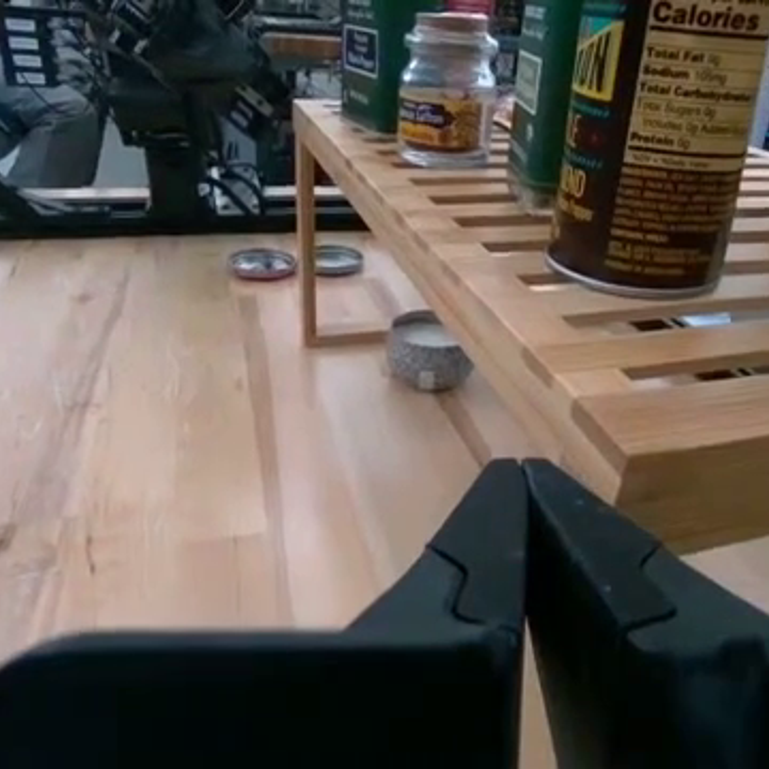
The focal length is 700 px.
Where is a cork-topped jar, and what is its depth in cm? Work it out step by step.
Pixel: (449, 75)
Edges: (400, 87), (496, 92)
Span in pixels = √((496 - 400)² + (92 - 87)²) = 96 px
Real span ≈ 4.0 cm
Depth = focal length · real span / span in pixels = 700 · 4.0 / 96 = 29.2 cm
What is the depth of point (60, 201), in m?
0.707
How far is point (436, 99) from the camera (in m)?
0.286
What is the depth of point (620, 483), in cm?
12.2
